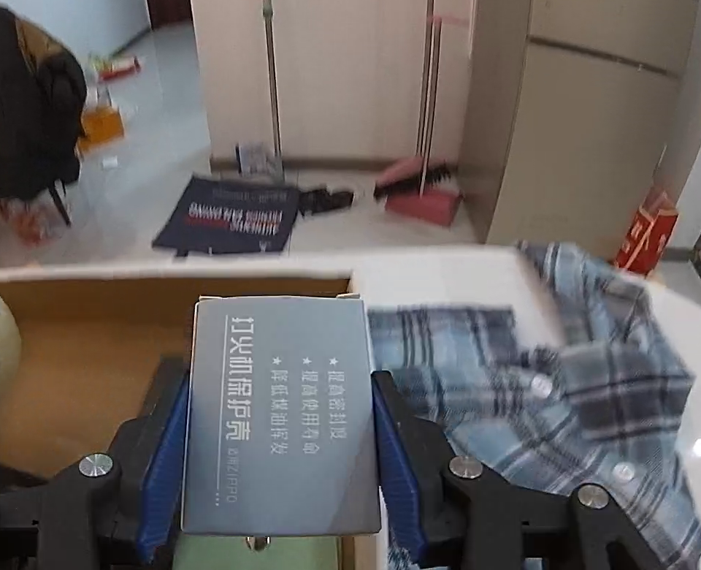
[request] Estimate the camera's range to pixel 573,7. Measure in metres. A rough figure will do.
[reply] 0.8
[request] Which is nearer in depth, pixel 326,170 or pixel 93,59?
[reply] pixel 326,170
[request] For this image, determine the depth of pixel 115,210. Measure in metres. A rough figure will do.
[reply] 1.5
[request] What distance separates pixel 238,4 from the camera, in metres? A rough figure will do.
[reply] 1.2
[request] What's the distance between pixel 573,7 and pixel 326,170, in metres? A rough figure will do.
[reply] 1.1
[request] I'm trying to tell which is farther from the camera, pixel 414,317 or pixel 554,22.
[reply] pixel 554,22
